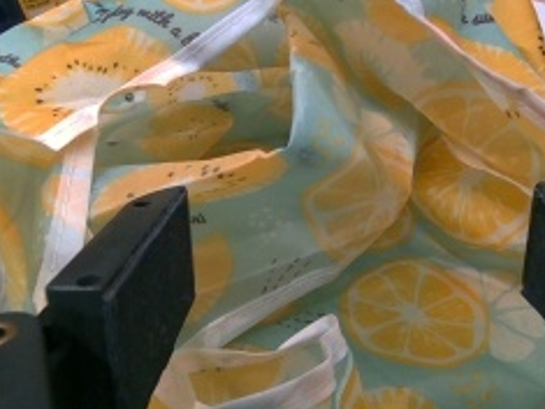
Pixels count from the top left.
Query: closer to camera: the spot at pixel 230,205 or the spot at pixel 376,345?
Result: the spot at pixel 230,205
Query: how far apart the spot at pixel 460,403 and the spot at pixel 314,303
(in inches)
Result: 2.1 in
Query: i need the depth for the spot at pixel 409,217
(in inches)
Result: 7.5 in
Query: At what distance from the camera does the spot at pixel 314,303 appear in inches?
Result: 6.7 in
Query: I want the one farther from the camera, the spot at pixel 302,142 or the spot at pixel 325,42.
Result: the spot at pixel 325,42
Query: What's the camera depth reading for the spot at pixel 460,403 in inches?
Result: 5.7 in
